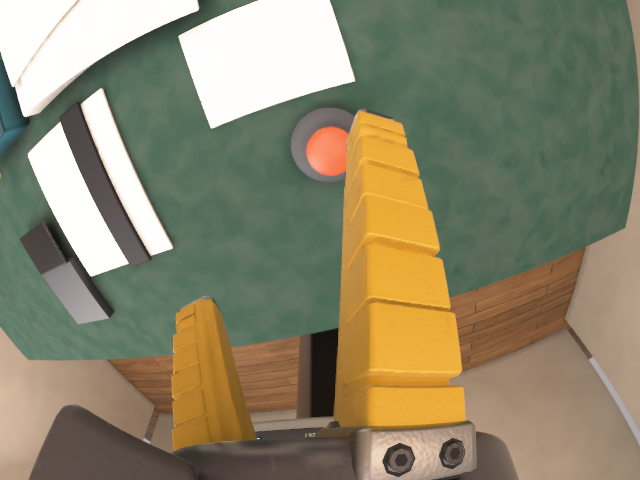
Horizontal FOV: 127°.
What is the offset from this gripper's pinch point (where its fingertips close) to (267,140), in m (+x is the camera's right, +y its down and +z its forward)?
(-0.065, -0.137, 0.190)

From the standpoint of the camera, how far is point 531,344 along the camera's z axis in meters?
1.733

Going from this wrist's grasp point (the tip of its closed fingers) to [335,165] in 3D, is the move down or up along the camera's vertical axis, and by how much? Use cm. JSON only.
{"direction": "up", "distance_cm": 9.6}

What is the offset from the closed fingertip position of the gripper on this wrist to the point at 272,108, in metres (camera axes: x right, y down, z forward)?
(-0.058, -0.171, 0.171)

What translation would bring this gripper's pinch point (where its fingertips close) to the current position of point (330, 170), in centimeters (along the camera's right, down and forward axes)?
(0.9, -9.1, 15.8)

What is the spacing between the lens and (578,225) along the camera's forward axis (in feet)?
1.289

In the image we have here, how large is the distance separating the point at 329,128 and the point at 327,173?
4.8cm

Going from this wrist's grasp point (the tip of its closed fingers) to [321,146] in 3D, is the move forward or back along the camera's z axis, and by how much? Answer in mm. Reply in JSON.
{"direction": "forward", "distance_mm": 145}

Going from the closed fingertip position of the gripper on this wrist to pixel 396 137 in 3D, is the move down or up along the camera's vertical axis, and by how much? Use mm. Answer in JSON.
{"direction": "up", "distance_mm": 50}

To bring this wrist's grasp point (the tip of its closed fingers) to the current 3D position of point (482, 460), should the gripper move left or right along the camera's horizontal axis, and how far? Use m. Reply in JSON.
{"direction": "right", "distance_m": 0.023}

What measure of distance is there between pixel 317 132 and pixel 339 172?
0.049 m

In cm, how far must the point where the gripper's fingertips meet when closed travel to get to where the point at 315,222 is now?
24.8

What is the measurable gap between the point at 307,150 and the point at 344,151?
0.038m

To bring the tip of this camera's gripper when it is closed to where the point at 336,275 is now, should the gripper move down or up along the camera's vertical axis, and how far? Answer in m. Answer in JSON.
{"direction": "down", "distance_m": 0.035}

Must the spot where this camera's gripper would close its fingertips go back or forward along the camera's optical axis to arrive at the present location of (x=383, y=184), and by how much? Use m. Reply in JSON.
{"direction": "back", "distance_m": 0.074}

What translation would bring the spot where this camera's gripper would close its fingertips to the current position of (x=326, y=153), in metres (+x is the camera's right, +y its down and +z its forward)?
(0.004, -0.107, 0.149)

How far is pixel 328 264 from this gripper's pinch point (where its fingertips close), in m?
0.279

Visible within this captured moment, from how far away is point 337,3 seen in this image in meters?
0.250

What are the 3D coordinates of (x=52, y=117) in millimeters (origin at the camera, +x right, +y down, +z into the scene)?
(-415, -190, 283)

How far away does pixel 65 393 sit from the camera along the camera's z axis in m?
1.239
